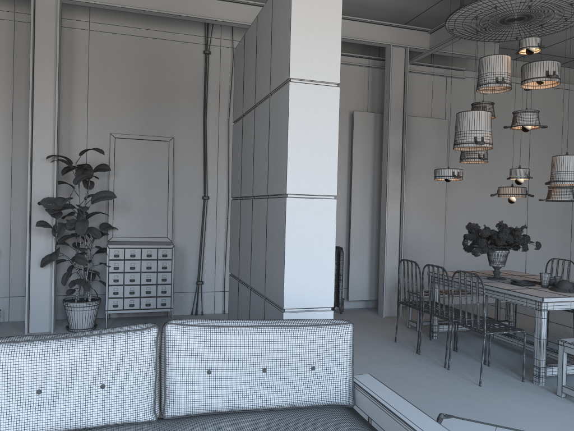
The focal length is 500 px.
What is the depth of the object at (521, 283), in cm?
512.6
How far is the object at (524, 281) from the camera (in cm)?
535.8
